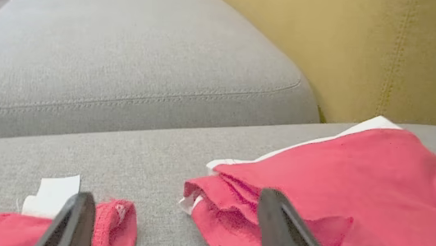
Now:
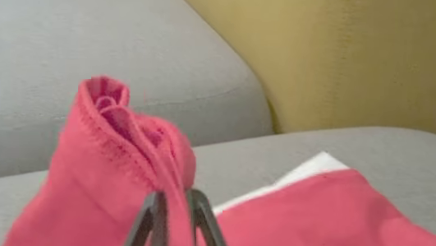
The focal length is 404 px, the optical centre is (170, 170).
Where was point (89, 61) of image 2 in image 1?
[151, 51]
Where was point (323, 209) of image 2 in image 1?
[380, 156]
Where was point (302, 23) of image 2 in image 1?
[360, 27]
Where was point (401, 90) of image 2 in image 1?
out of view
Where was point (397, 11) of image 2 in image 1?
out of view
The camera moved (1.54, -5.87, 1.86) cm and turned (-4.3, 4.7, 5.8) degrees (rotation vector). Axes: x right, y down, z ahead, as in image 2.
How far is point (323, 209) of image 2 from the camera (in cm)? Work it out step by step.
Match in image 1: (380, 156)
Lens distortion: small
Without the rotation = (380, 156) rotated by (4.3, -4.7, -5.8) degrees = (337, 108)
Disparity in y = 108 - 209 = -101 px
Pixels from centre = 108 - 170 = -62 px
Depth = (focal length * move down - pixels from centre * move ahead) / disparity = (404 * (-5.87) - (-62) * 1.86) / (-101) = (-2371.48 - (-115.32)) / (-101) = -2256.16 / (-101) = 22.3 cm
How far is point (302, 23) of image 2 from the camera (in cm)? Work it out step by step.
Match in image 1: (360, 27)
Lens distortion: small
Without the rotation = (360, 27) rotated by (4.3, -4.7, -5.8) degrees = (310, -20)
Disparity in y = -20 - 23 = -43 px
Pixels from centre = -20 - 170 = -190 px
Depth = (focal length * move down - pixels from centre * move ahead) / disparity = (404 * (-5.87) - (-190) * 1.86) / (-43) = (-2371.48 - (-353.4)) / (-43) = -2018.08 / (-43) = 46.9 cm
